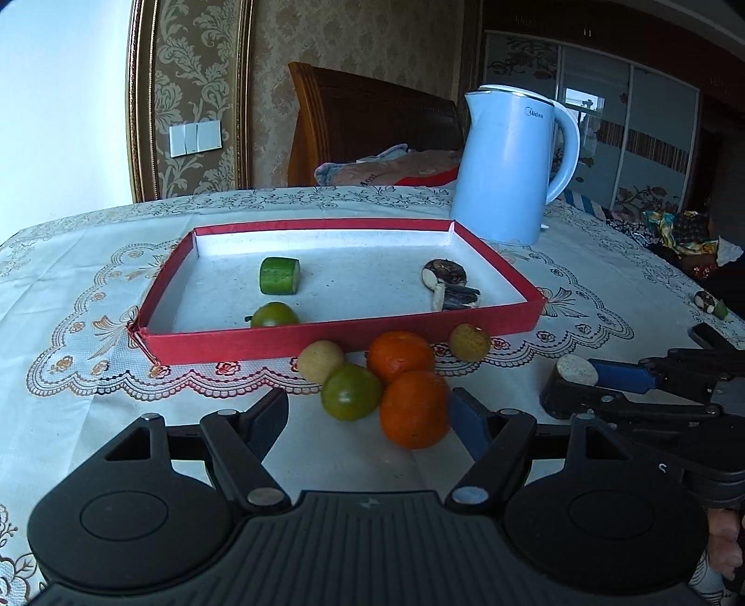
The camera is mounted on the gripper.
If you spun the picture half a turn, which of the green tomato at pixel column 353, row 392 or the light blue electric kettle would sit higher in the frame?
The green tomato.

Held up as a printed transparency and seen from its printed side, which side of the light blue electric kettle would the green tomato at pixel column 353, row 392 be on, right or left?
Left.

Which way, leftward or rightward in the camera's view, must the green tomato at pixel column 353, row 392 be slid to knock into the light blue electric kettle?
Rightward.

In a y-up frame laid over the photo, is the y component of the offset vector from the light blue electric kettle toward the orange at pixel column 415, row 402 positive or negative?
Negative.

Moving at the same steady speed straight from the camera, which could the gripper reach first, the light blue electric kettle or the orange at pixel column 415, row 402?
The orange.

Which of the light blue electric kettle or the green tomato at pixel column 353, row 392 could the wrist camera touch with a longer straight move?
The light blue electric kettle.

